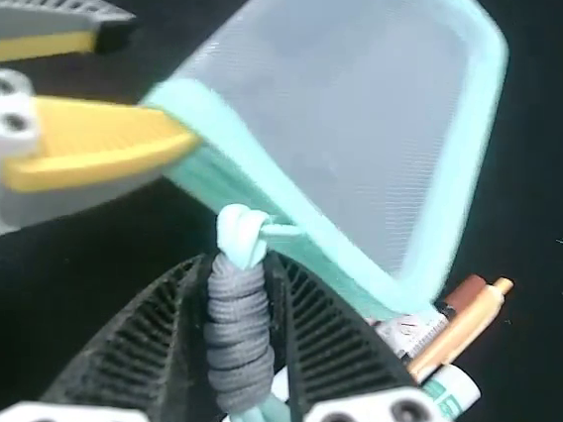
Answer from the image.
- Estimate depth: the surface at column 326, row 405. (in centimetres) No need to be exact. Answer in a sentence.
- The surface at column 326, row 405 is at a depth of 8 centimetres.
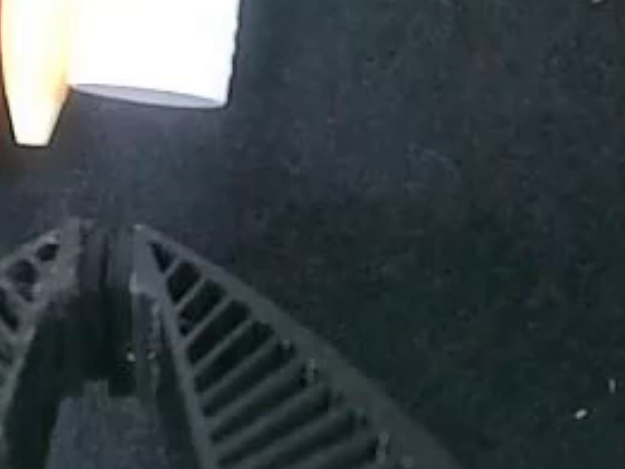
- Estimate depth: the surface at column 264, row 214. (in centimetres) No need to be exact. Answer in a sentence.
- The surface at column 264, row 214 is at a depth of 14 centimetres.
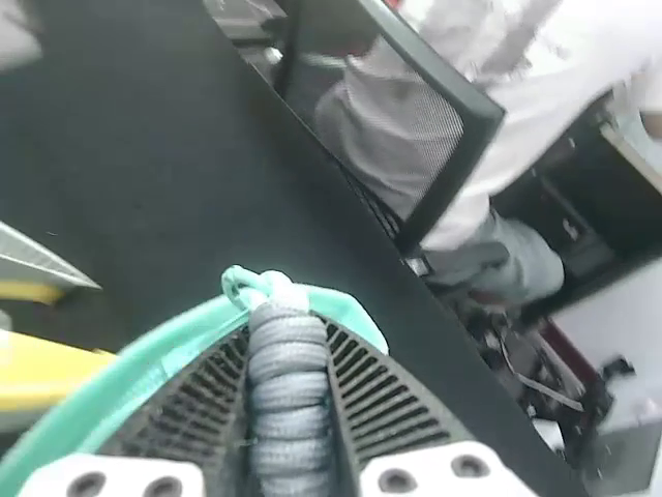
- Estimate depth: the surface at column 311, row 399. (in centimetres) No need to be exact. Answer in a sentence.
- The surface at column 311, row 399 is at a depth of 10 centimetres.
